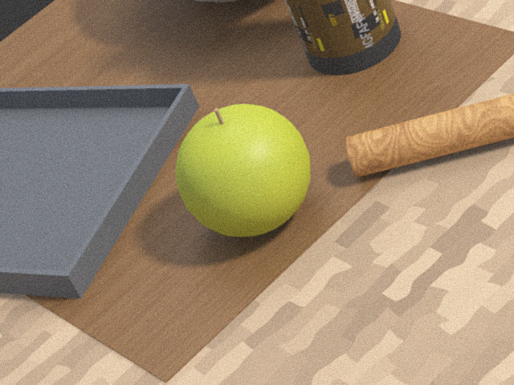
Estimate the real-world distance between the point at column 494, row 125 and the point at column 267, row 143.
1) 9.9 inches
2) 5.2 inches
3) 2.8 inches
2
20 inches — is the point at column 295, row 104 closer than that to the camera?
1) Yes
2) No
2
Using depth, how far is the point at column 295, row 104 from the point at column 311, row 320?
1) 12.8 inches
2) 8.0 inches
2
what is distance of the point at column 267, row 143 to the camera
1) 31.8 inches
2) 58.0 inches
1
